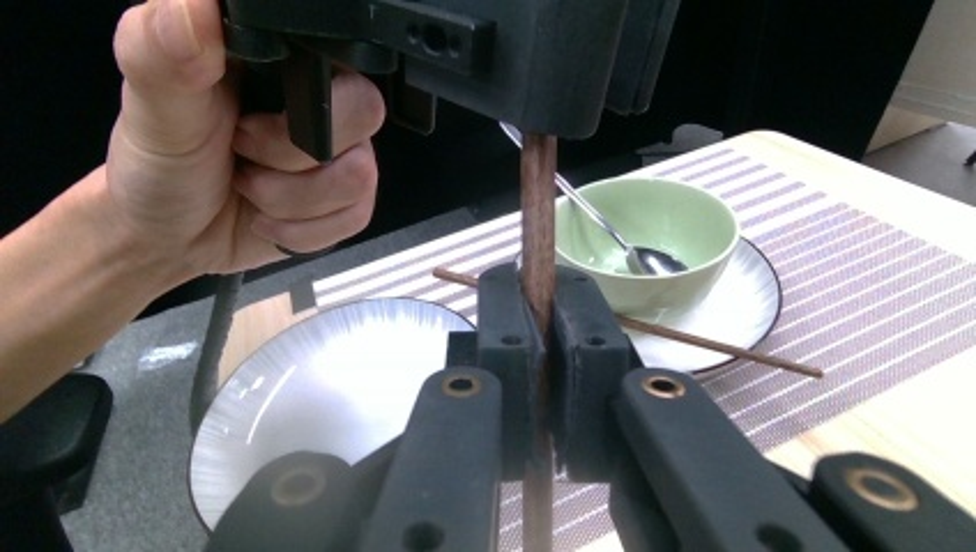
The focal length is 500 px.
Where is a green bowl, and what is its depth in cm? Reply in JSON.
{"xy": [668, 215], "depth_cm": 36.2}
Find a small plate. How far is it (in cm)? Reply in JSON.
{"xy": [316, 396], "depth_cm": 32.7}
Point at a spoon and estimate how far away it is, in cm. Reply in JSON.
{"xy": [647, 261], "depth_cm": 35.1}
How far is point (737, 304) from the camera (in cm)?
34.8
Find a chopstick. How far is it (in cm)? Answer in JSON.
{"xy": [659, 330], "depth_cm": 30.0}
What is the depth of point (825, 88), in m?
1.27
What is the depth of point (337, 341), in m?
0.35
